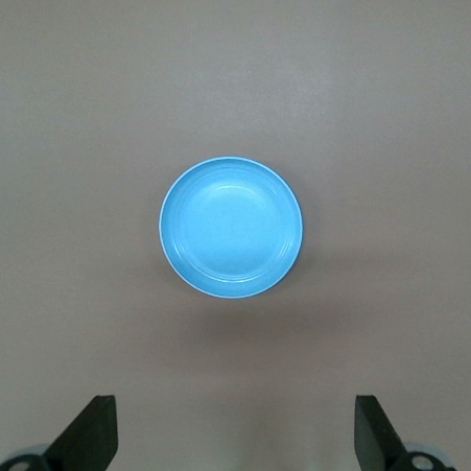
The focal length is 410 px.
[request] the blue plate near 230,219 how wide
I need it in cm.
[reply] about 19.5 centimeters
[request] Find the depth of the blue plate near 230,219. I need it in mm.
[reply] about 568 millimeters
